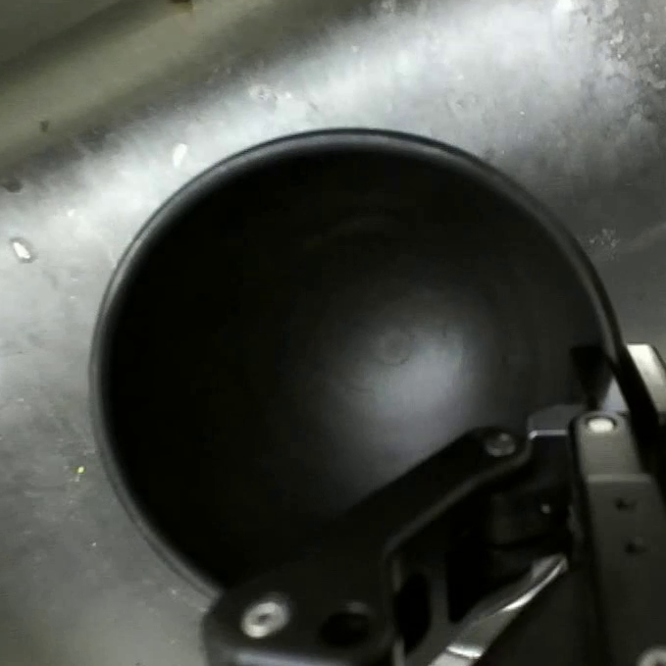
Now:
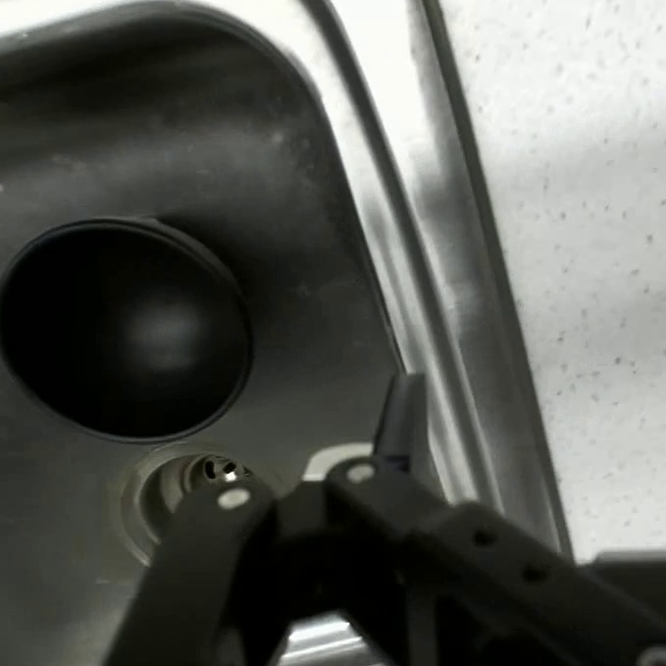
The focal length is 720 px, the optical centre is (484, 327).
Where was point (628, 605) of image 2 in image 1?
on the gripper
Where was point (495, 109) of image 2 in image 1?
out of view
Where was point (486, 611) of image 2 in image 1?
on the gripper
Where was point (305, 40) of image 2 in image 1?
out of view
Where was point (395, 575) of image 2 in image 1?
on the gripper
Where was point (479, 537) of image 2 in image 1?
on the gripper
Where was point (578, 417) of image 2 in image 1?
out of view
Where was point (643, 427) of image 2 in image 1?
out of view
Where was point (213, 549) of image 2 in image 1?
on the gripper
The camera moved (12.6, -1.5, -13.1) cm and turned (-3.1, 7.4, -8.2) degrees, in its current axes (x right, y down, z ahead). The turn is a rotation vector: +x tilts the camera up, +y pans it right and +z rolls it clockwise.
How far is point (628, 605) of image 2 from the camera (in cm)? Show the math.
Same point in image 1: it moves with the camera, so can't triangulate
Depth by eye ≈ 7.8 cm
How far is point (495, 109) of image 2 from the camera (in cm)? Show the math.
Same point in image 1: out of view, so can't triangulate
Depth by eye ≈ 27.4 cm
